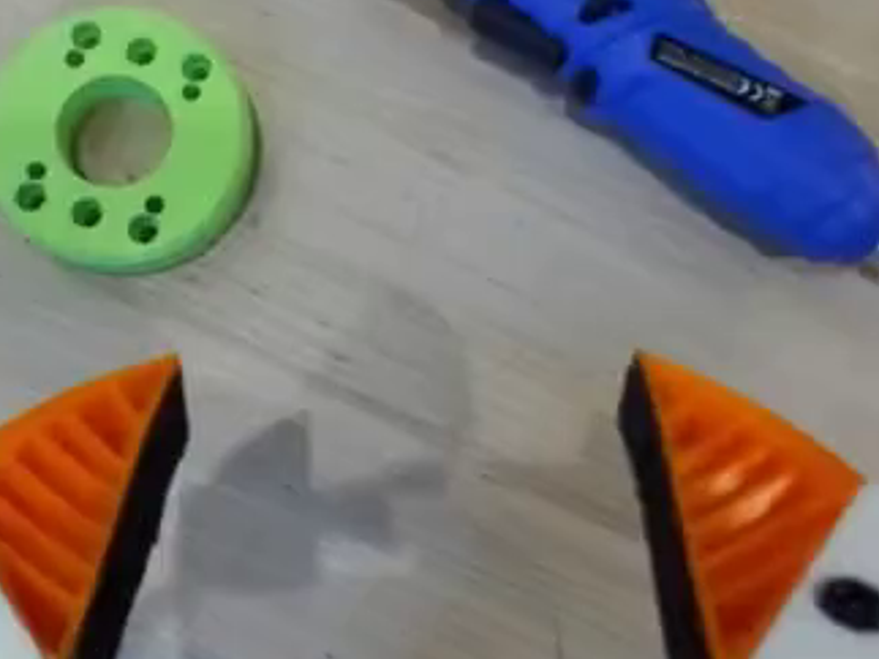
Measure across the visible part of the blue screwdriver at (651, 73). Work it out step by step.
Real size ≈ 5.1 cm
Opposite edges: (607, 135), (703, 3)
Size in the image = sqrt((703 - 607)^2 + (135 - 3)^2) = 163 px
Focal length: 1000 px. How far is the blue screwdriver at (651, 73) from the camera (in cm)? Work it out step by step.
Depth = focal length * real size / size in the image = 1000 * 5.1 / 163 = 31.3 cm
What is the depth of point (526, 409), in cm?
33.7
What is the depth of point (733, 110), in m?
0.31
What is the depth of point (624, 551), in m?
0.33
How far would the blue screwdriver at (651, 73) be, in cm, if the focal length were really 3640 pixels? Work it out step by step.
Depth = focal length * real size / size in the image = 3640 * 5.1 / 163 = 113.9 cm
